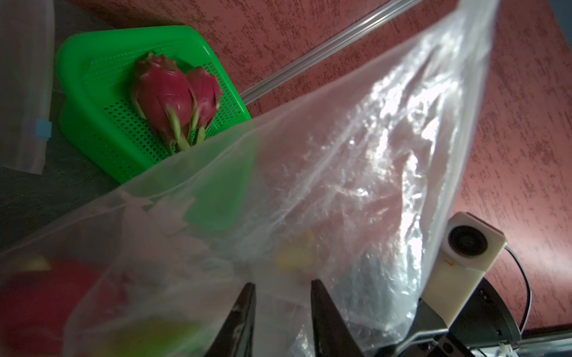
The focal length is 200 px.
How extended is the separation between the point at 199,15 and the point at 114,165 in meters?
0.342

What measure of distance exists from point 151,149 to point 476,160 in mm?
854

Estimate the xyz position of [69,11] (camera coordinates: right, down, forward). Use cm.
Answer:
(-31.8, -23.1, 29.7)

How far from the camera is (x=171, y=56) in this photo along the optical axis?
409 millimetres

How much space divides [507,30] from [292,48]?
0.614 meters

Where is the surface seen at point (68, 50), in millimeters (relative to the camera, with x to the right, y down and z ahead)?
(-197, -109, 183)

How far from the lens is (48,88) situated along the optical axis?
176mm

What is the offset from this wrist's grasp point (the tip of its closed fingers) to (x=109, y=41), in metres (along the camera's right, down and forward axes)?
(-0.197, -0.194, 0.130)

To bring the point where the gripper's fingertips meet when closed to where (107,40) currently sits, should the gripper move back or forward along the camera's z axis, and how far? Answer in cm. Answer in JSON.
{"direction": "forward", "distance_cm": 12.8}

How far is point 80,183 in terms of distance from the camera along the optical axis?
0.237 m

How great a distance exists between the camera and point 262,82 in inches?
29.37

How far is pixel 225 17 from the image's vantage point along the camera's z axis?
17.15 inches

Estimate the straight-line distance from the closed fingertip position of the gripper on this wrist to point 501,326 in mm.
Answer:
235

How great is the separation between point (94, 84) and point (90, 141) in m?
0.091

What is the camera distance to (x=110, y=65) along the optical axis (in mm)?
256

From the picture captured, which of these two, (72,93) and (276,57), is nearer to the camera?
(72,93)

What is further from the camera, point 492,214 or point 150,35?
point 492,214

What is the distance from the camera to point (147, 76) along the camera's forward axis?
295mm

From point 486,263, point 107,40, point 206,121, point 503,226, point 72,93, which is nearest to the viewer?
point 486,263

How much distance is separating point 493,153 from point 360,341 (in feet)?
2.531

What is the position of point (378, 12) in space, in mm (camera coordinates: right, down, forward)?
(295, -485, 628)

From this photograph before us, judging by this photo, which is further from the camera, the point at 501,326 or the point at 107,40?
the point at 107,40

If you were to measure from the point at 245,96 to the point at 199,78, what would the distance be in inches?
15.24

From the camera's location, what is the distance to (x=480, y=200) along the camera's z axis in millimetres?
613

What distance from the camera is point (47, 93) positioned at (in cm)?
17.5

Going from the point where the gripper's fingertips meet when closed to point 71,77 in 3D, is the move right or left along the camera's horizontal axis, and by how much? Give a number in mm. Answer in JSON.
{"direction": "left", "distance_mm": 188}

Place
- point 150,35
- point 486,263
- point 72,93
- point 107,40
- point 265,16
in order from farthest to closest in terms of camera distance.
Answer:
point 265,16 > point 150,35 > point 107,40 > point 72,93 > point 486,263
